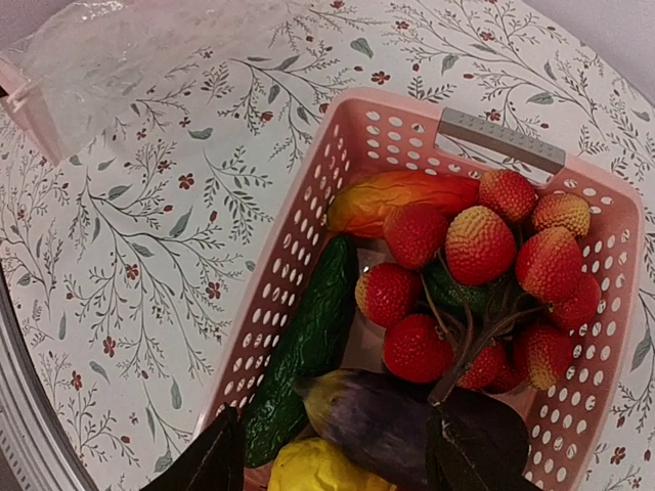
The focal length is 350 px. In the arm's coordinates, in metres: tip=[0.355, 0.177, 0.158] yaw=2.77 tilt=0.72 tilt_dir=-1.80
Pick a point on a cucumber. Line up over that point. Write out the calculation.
Cucumber: pixel (310, 350)
Going straight down, the gripper lands at: (353, 382)
Gap right in the picture ≈ -0.026 m
Gap up in the picture ≈ 0.018 m
Picture right, in the arm's axes = (cos(yaw), sin(yaw)) = (cos(2.77), sin(2.77)) = (-0.932, 0.363)
Picture up, in the arm's axes = (-sin(yaw), cos(yaw)) = (-0.363, -0.932)
Move = gap right × picture right + gap up × picture up = -0.026 × (-0.932, 0.363) + 0.018 × (-0.363, -0.932) = (0.018, -0.026) m
New position = tip + move = (0.355, 0.177) + (0.018, -0.026) = (0.373, 0.151) m
Distance to move = √(0.018² + (-0.026)²) = 0.032 m
Lined up before moving (within 0.02 m)? 0.032 ≥ 0.02, so no
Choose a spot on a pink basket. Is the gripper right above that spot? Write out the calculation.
Pink basket: pixel (374, 132)
Going straight down, the gripper lands at: (353, 382)
Gap right in the picture ≈ 0.020 m
Gap up in the picture ≈ 0.150 m
Picture right, in the arm's axes = (cos(yaw), sin(yaw)) = (cos(2.77), sin(2.77)) = (-0.932, 0.363)
Picture up, in the arm's axes = (-sin(yaw), cos(yaw)) = (-0.363, -0.932)
Move = gap right × picture right + gap up × picture up = 0.020 × (-0.932, 0.363) + 0.150 × (-0.363, -0.932) = (-0.073, -0.133) m
New position = tip + move = (0.355, 0.177) + (-0.073, -0.133) = (0.282, 0.044) m
Distance to move = √((-0.073)² + (-0.133)²) = 0.152 m
Lined up (within 0.02 m)? 0.152 ≥ 0.02, so no
